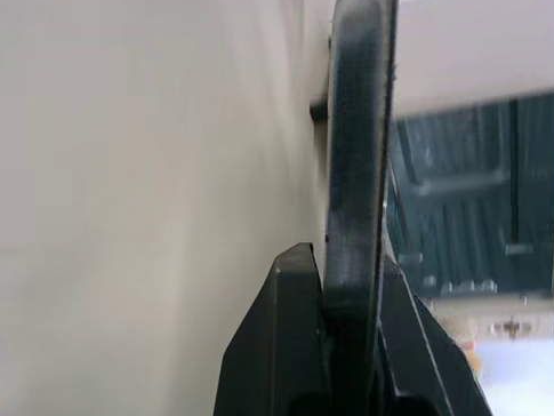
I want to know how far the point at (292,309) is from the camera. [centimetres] 6.9cm
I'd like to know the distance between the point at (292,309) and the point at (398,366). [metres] 0.018m
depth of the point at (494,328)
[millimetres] 478mm
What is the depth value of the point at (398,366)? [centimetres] 6.1cm
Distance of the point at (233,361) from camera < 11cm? Yes
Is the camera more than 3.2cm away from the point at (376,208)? Yes
